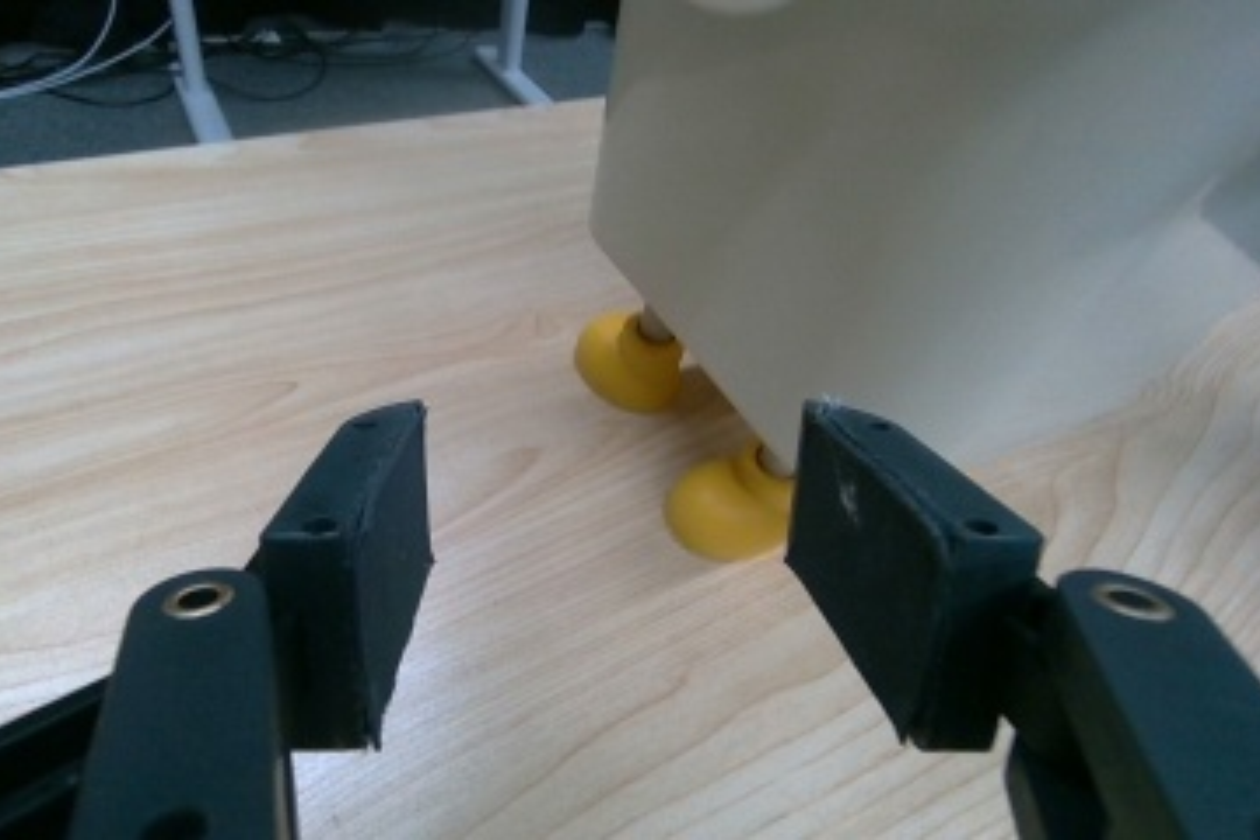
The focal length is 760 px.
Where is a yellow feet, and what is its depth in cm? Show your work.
Pixel: (729, 505)
Edge pixels: (715, 460), (750, 559)
Span in the image = √((750 - 715)² + (559 - 460)²) = 105 px
True span ≈ 3.5 cm
Distance from the camera = focal length × true span / span in the image = 760 × 3.5 / 105 = 25.3 cm
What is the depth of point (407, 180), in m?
0.380
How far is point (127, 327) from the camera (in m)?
0.285
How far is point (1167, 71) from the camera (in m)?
0.114
